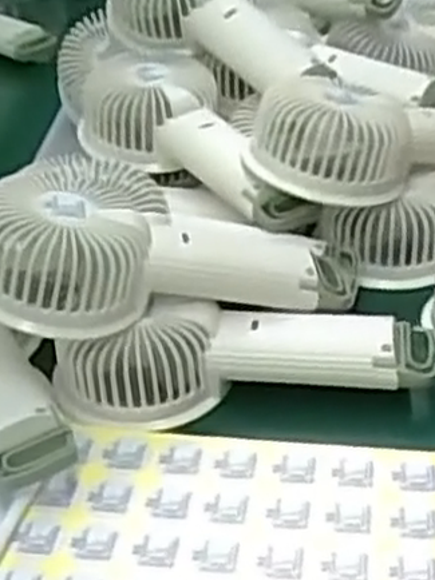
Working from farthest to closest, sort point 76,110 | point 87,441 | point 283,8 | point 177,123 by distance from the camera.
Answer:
point 76,110
point 283,8
point 177,123
point 87,441

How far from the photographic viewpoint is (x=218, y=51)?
600mm

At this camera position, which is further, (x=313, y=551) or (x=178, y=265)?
(x=178, y=265)

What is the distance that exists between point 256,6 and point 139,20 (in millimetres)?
73

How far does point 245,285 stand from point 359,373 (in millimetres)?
68

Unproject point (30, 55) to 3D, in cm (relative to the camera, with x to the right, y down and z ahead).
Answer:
(-16.4, -20.4, 84.9)

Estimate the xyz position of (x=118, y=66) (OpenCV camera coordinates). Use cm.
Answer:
(-6.0, -13.5, 59.1)

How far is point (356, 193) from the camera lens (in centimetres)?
50.4

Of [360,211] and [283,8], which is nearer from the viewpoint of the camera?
[360,211]

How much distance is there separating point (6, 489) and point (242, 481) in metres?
0.101

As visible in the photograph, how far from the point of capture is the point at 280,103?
1.700 feet

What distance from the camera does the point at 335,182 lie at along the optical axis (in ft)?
1.638

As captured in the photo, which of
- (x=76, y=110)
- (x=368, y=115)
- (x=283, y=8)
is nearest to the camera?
(x=368, y=115)

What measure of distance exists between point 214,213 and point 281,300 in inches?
3.53

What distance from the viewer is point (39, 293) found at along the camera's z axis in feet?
1.395

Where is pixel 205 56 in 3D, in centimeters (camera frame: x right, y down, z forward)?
(-0.8, -14.4, 60.9)

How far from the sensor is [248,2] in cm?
60.4

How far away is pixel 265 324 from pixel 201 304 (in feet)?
0.107

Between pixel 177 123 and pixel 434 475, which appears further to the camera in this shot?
pixel 177 123

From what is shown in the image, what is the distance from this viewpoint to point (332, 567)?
14.55 inches

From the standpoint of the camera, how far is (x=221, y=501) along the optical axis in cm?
40.1

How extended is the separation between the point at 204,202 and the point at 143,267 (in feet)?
0.375

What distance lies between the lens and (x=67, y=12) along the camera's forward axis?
44.00 inches
